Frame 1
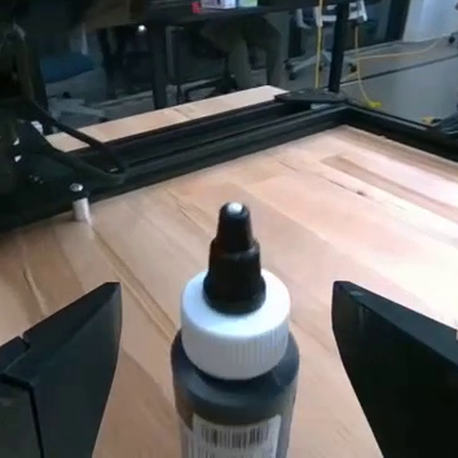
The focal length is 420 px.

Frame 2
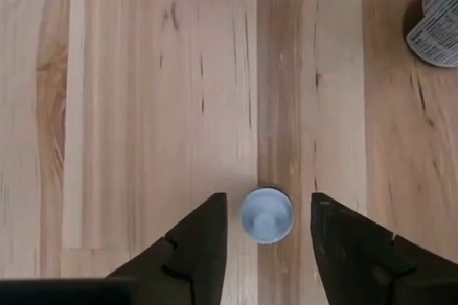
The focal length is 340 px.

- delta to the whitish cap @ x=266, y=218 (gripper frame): 0.3 cm to the left, 0.3 cm down, 0.4 cm back
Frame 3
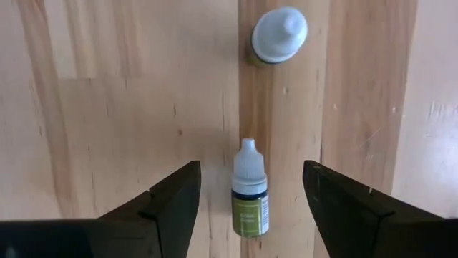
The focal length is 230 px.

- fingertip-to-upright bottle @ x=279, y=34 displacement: 0.5 cm to the right, 5.8 cm up, 1.5 cm back
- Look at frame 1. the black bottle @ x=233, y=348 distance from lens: 9.6 cm
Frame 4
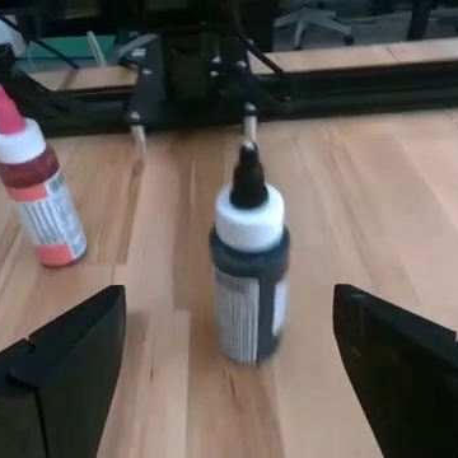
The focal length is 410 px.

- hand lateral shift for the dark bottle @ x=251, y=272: 1.1 cm to the right
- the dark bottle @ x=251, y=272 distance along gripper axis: 5.4 cm
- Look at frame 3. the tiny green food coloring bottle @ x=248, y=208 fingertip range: 1.9 cm
